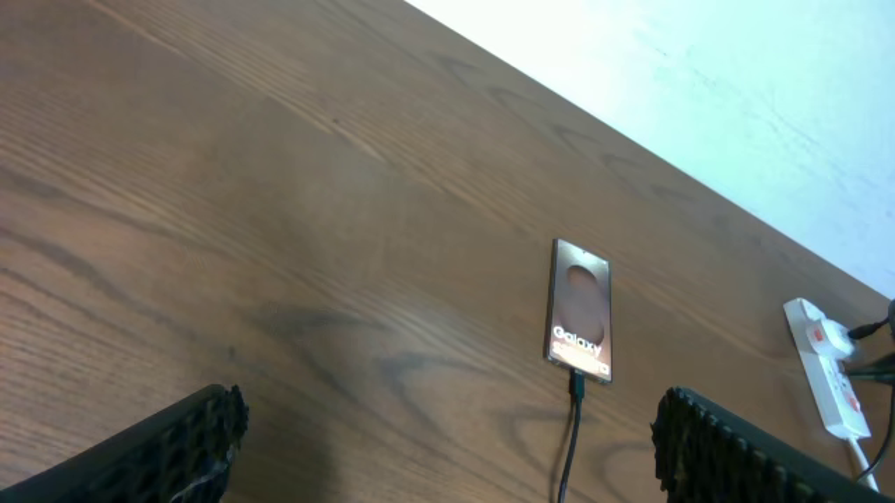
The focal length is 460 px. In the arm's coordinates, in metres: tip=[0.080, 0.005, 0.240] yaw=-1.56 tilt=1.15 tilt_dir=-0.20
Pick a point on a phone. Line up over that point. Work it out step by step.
Phone: pixel (579, 305)
Where the gripper would land: below the image
Gap right in the image: about 0.273 m
Gap up in the image: about 0.224 m
Image right, in the arm's axes = (cos(yaw), sin(yaw)) = (cos(-1.56), sin(-1.56)) = (0.011, -1.000)
Image up, in the arm's axes = (-sin(yaw), cos(yaw)) = (1.000, 0.011)
Move = gap right * image right + gap up * image up = 0.273 * (0.011, -1.000) + 0.224 * (1.000, 0.011) = (0.227, -0.271) m
Target = tip + move = (0.080, 0.005) + (0.227, -0.271) = (0.307, -0.266) m
Length of the move = sqrt(0.227^2 + (-0.271)^2) = 0.354 m
Lined up already (within 0.02 m)? 0.354 >= 0.02, so no
